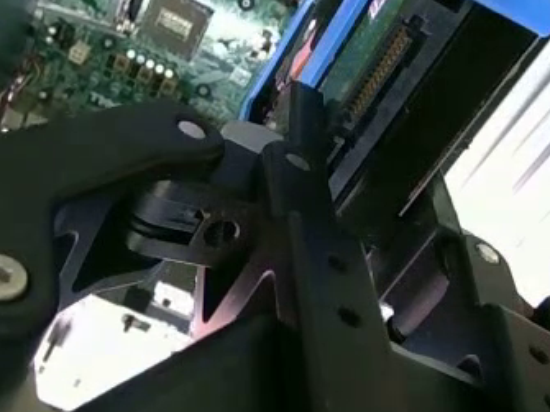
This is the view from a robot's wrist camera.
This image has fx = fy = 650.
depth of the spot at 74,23 0.461 m.
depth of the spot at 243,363 0.078 m.
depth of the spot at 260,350 0.081 m.
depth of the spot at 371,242 0.140 m.
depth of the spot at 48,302 0.071 m.
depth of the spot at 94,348 0.682 m.
